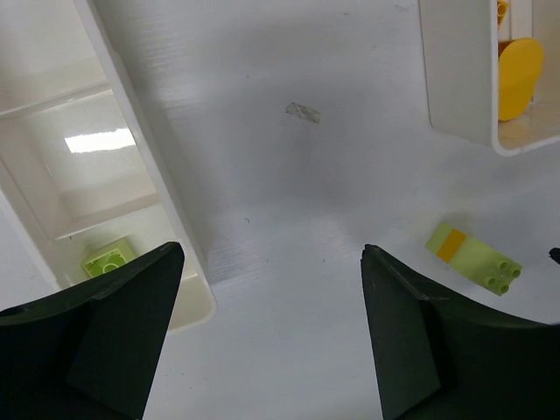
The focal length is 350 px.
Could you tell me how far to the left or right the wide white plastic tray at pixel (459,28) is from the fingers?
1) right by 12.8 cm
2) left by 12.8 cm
1

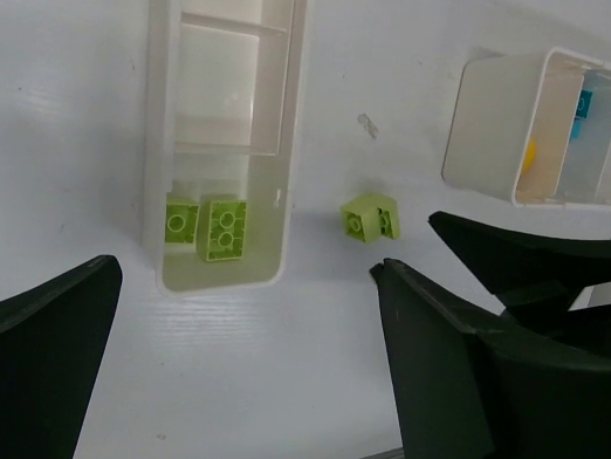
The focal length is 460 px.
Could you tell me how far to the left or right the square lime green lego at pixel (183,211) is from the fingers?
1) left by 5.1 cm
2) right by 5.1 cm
1

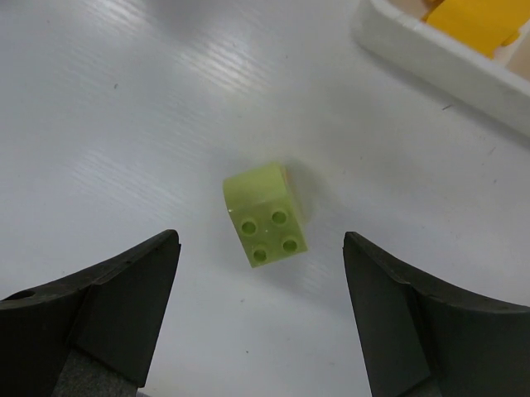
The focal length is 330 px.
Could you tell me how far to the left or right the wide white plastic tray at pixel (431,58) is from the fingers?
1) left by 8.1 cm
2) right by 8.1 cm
2

